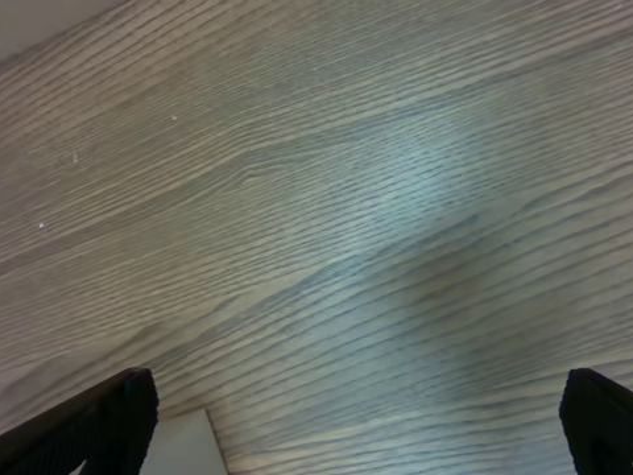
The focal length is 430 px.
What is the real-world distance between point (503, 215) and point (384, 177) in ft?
0.28

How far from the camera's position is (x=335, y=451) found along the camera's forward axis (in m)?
0.32

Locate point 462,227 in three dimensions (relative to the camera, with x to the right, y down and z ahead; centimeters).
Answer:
(10.3, -0.7, 29.3)

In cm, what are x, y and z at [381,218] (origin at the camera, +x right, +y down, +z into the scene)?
(4.8, -1.4, 30.7)

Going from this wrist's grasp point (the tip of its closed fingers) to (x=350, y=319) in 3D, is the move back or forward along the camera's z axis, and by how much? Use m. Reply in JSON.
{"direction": "forward", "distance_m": 0.220}

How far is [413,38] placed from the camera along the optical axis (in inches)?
11.75

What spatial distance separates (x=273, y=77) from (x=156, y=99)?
99mm

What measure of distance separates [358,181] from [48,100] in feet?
0.90

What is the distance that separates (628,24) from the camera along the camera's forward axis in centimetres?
26.3

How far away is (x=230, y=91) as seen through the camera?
33.4cm

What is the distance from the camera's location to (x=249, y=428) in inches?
13.23

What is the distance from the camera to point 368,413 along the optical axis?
0.31m

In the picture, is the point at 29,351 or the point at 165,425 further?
the point at 29,351

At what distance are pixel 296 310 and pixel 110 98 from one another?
230mm

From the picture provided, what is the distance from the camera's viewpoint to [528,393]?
0.28 meters

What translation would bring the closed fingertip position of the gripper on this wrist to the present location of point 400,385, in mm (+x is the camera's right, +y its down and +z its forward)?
(53, 73, 211)

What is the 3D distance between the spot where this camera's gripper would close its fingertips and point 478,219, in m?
0.23

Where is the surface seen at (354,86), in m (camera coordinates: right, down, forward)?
(0.028, -0.110, 0.310)

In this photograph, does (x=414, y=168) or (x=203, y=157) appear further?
(x=203, y=157)

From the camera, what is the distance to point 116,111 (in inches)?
14.14

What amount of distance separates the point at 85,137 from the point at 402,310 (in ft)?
0.96

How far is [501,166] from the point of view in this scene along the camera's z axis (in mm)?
285

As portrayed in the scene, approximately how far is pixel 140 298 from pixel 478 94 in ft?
0.99

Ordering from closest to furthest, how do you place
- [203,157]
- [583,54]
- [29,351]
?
[583,54]
[203,157]
[29,351]

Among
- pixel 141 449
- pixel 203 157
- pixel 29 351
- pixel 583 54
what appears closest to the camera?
pixel 141 449

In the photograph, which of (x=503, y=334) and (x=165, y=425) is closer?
(x=503, y=334)

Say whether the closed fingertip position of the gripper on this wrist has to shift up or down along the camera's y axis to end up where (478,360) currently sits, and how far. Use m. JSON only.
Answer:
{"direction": "down", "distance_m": 0.052}
